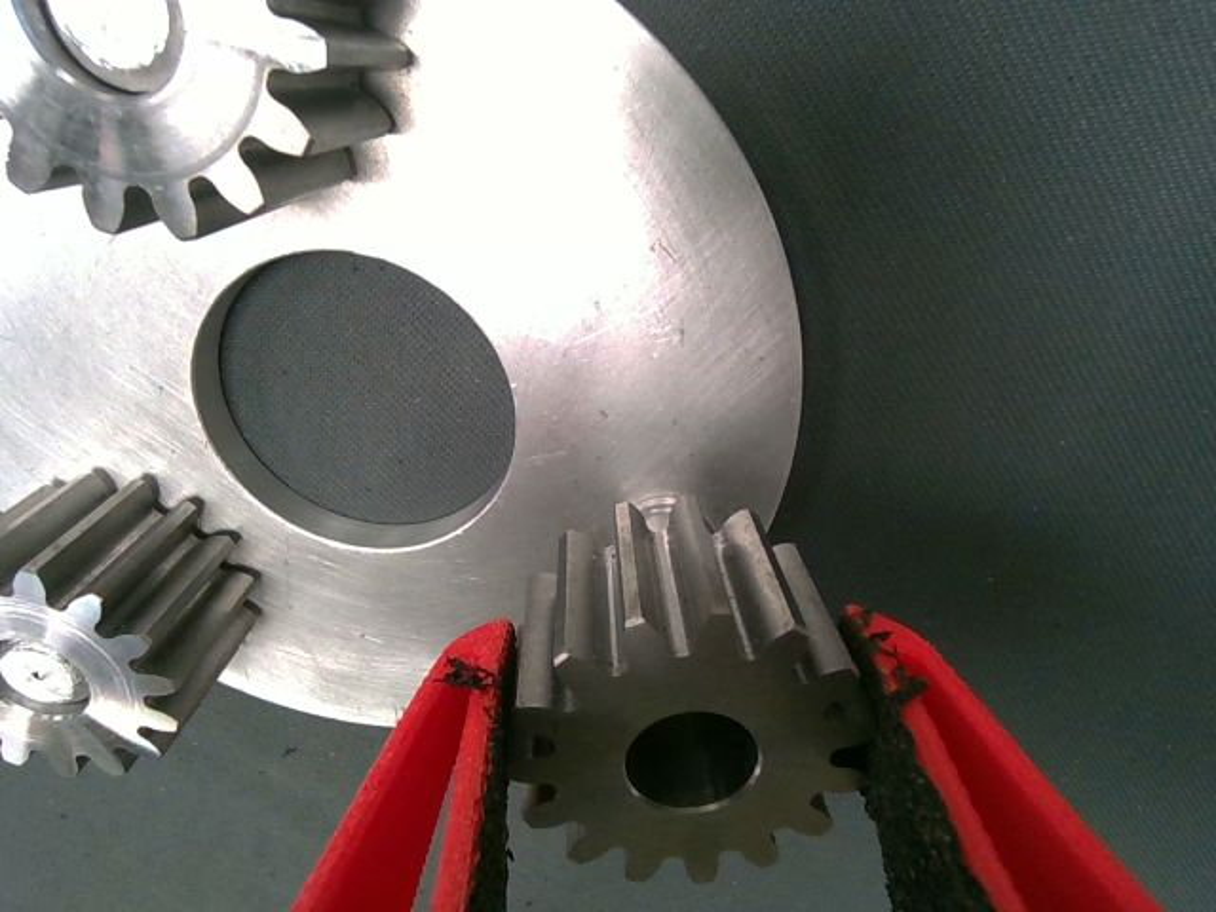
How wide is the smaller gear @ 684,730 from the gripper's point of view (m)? The smaller gear @ 684,730: about 0.038 m.
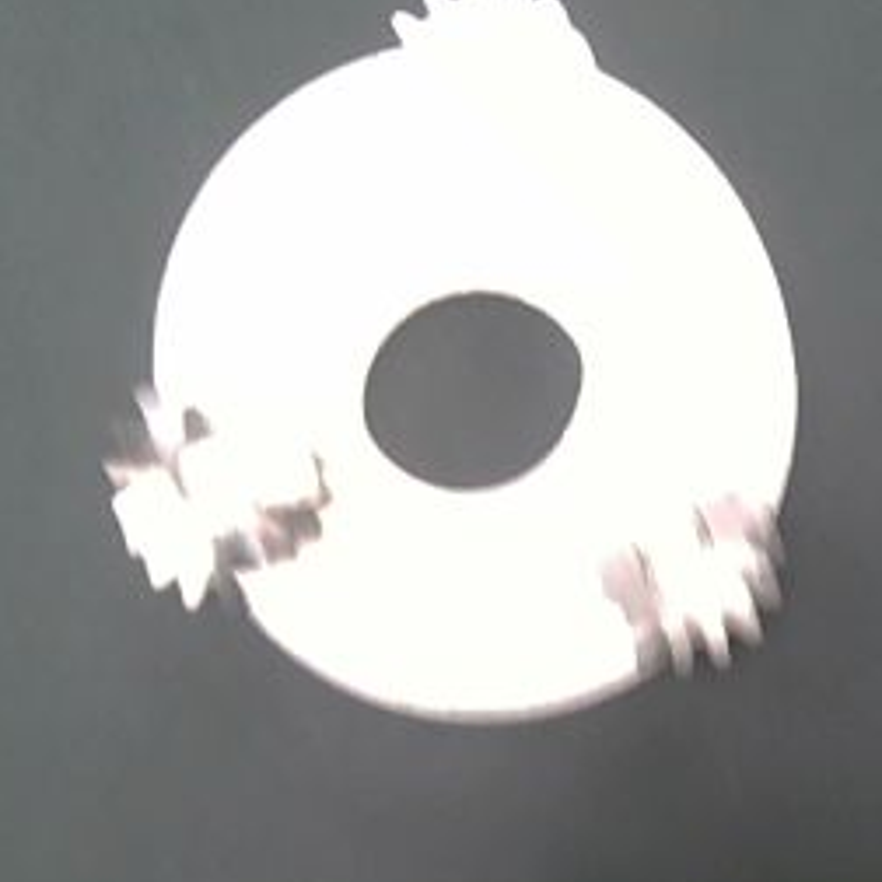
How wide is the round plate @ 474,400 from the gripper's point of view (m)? The round plate @ 474,400: about 0.142 m.
